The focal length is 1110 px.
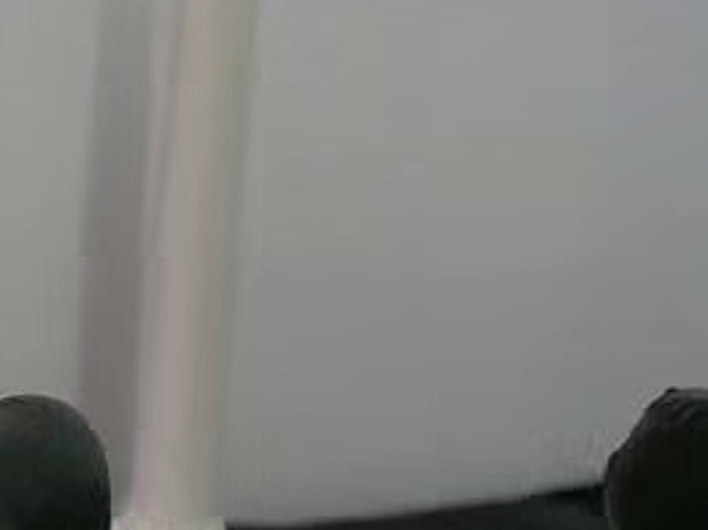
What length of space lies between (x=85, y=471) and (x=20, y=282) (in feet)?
1.52

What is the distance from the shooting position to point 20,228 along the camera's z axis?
1.728ft

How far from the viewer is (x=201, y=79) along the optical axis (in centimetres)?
42.7

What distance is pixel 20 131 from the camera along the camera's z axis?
514 millimetres

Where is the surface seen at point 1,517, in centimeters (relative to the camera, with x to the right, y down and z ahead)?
(-2.5, 1.8, 7.4)

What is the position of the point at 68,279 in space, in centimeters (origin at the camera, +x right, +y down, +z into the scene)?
(-14.2, 0.8, 54.1)

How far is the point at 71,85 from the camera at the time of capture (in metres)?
0.52

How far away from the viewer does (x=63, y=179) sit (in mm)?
528

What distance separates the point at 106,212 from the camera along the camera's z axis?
0.54 metres

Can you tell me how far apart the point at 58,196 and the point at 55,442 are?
45.7 cm

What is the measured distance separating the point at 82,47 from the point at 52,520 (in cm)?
45.8

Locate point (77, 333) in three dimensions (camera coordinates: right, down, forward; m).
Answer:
(-0.141, 0.035, 0.549)

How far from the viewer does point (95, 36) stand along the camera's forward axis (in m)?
0.51

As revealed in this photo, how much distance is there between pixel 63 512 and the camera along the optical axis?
8.4 centimetres

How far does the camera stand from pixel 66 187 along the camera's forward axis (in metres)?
0.53
